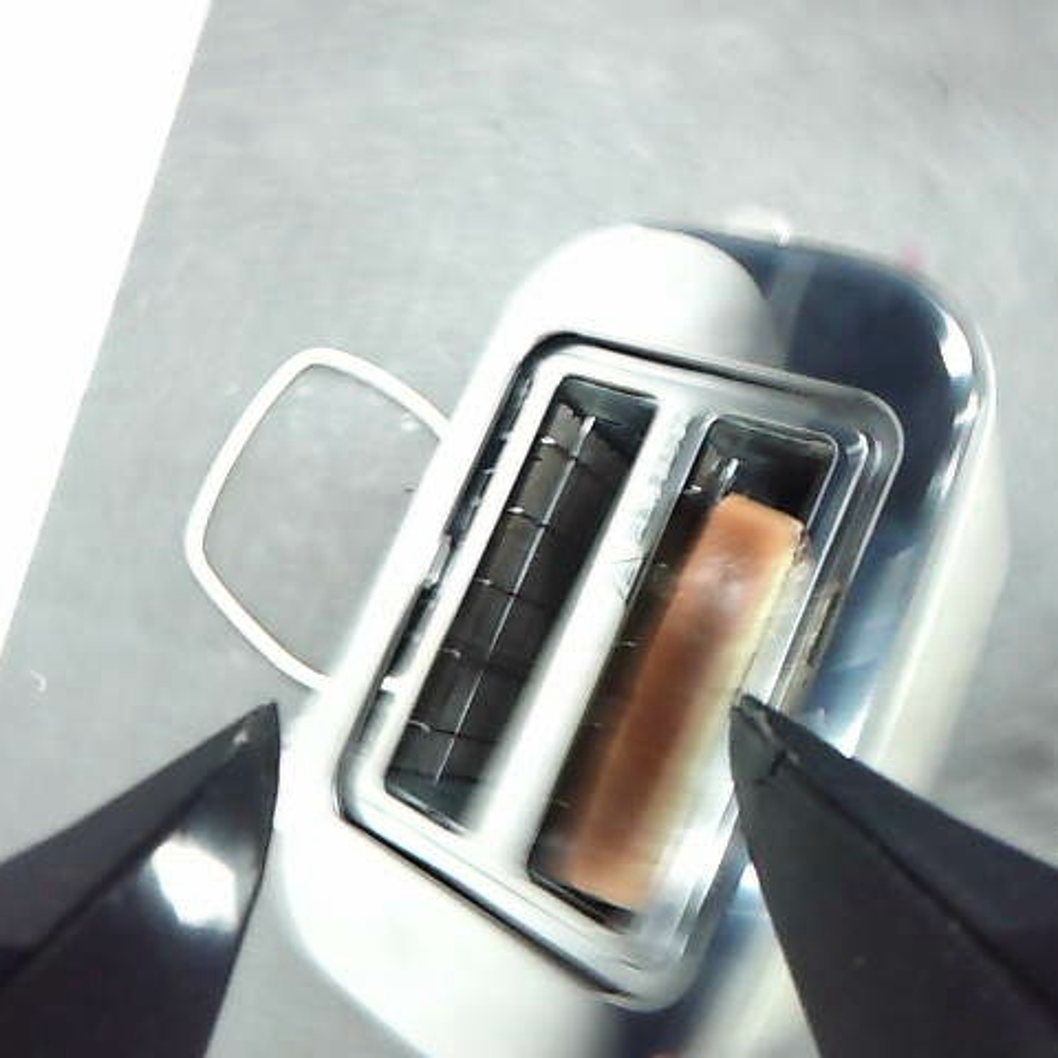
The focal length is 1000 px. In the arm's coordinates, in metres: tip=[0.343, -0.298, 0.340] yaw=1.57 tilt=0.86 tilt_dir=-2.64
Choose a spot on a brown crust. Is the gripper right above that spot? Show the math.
Brown crust: at (638, 772)
Spot straight below the gripper: (914, 852)
Offset right in the image ≈ -0.035 m
Offset up in the image ≈ 0.012 m
Image right, in the arm's axes = (cos(yaw), sin(yaw)) = (cos(1.57), sin(1.57)) = (0.001, 1.000)
Image up, in the arm's axes = (-sin(yaw), cos(yaw)) = (-1.000, 0.001)
Move = offset right * image right + offset up * image up = -0.035 * (0.001, 1.000) + 0.012 * (-1.000, 0.001) = (-0.012, -0.035) m
Target = tip + move = (0.343, -0.298) + (-0.012, -0.035) = (0.331, -0.333) m
Distance to move = sqrt((-0.012)^2 + (-0.035)^2) = 0.037 m
Lined up (within 0.02 m)? 0.037 >= 0.02, so no
